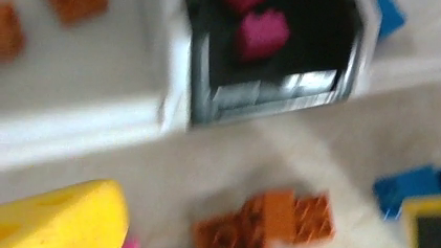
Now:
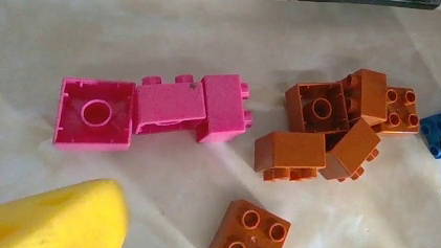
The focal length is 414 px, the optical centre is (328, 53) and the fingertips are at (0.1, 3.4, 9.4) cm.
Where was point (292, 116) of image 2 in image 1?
out of view
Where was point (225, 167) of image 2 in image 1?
out of view
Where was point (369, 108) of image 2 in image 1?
[275, 229]
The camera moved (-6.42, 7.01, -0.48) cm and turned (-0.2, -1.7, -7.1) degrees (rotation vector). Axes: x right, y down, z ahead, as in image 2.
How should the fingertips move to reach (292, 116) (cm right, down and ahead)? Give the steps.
Match in image 1: out of view, so can't triangulate
Depth by eye: about 25.1 cm
Right of the camera = (x - centre x) * depth / focal length = (292 - 328) * 25.1 / 414 = -2.2 cm
Down from the camera = (y - centre y) * depth / focal length = (116 - 53) * 25.1 / 414 = 3.8 cm
From the fingertips = (right, down, depth) - fingertips = (-2.2, 3.8, 25.1) - (0.1, 3.4, 9.4) = (-2.3, 0.4, 15.7) cm
Between the fingers? no
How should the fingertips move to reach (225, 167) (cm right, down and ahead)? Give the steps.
Match in image 1: out of view, so can't triangulate
Depth by eye: about 23.5 cm
Right of the camera = (x - centre x) * depth / focal length = (225 - 328) * 23.5 / 414 = -5.8 cm
Down from the camera = (y - centre y) * depth / focal length = (167 - 53) * 23.5 / 414 = 6.5 cm
From the fingertips = (right, down, depth) - fingertips = (-5.8, 6.5, 23.5) - (0.1, 3.4, 9.4) = (-5.9, 3.1, 14.1) cm
Between the fingers? no
